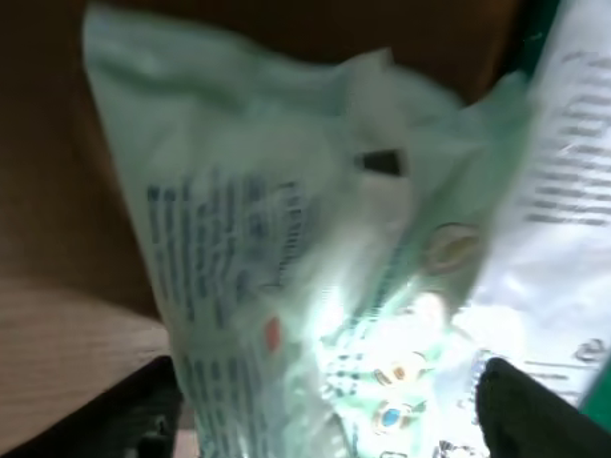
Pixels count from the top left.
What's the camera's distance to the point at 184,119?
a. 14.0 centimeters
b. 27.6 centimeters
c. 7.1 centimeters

c

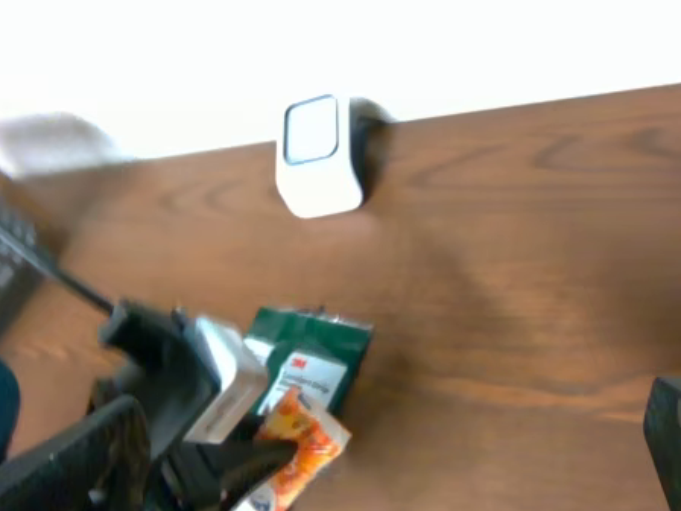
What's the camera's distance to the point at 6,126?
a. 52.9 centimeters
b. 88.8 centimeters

b

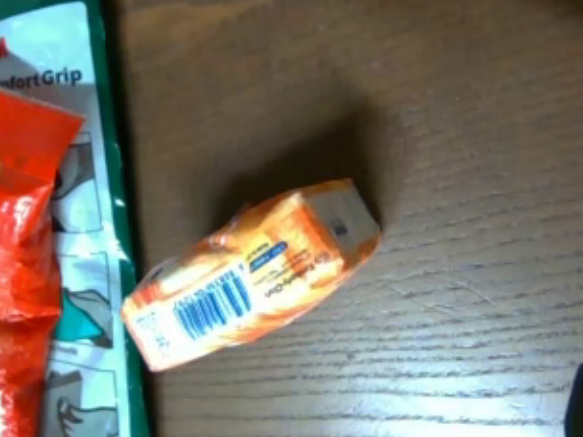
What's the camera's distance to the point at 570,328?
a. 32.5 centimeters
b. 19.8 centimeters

b

